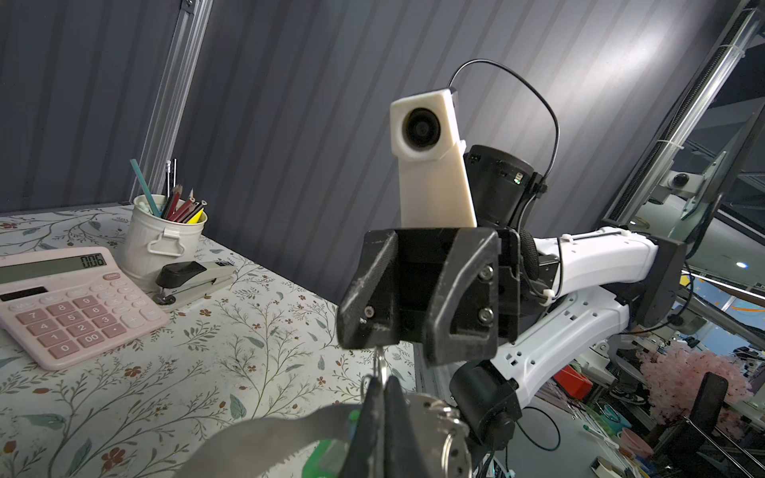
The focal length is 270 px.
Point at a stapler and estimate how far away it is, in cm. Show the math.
Pixel: (192, 279)
Edge pixels: (184, 261), (200, 298)
Size in the image = √((200 − 184)² + (298 − 261)²) = 40 px
Physical size ≈ 6.6 cm
Depth = focal length × physical size / size in the image = 270 × 6.6 / 40 = 44.5 cm
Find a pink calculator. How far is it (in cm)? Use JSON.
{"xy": [75, 309], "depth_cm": 31.1}
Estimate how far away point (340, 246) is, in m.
0.666
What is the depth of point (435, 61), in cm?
57.6
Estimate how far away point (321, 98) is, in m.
0.600
